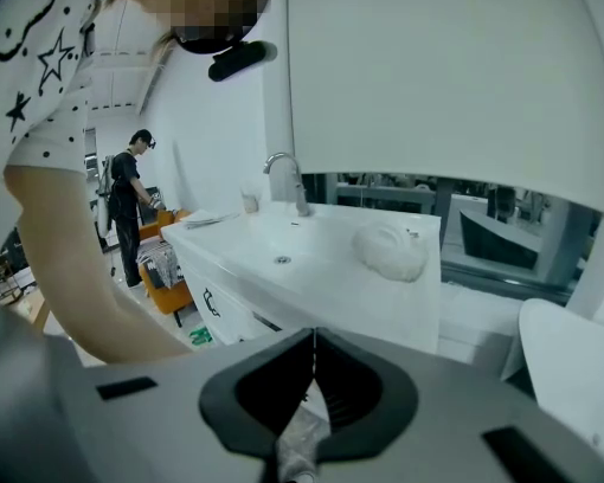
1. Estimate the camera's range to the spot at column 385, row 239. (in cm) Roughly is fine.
35 centimetres
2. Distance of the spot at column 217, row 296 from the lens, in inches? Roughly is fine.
23 inches
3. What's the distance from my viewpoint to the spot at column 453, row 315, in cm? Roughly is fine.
59 centimetres
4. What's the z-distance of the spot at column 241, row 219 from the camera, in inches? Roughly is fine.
35 inches
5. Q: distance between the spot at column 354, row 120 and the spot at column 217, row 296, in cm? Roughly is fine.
91 centimetres
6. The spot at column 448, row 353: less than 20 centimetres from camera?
No
